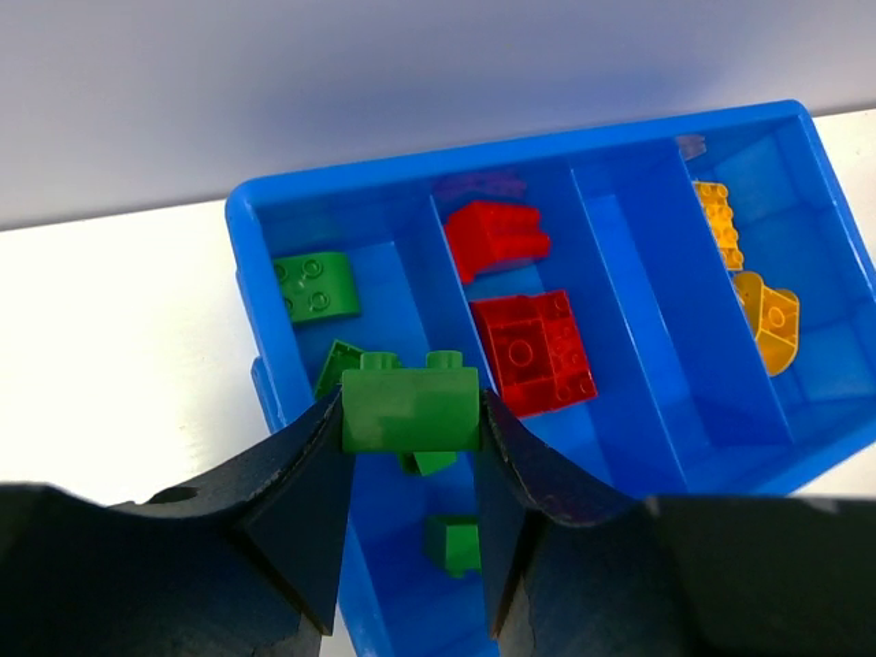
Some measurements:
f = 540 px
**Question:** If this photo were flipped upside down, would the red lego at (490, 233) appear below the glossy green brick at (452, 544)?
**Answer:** yes

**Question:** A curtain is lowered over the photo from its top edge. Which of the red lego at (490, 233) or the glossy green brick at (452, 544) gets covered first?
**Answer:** the red lego

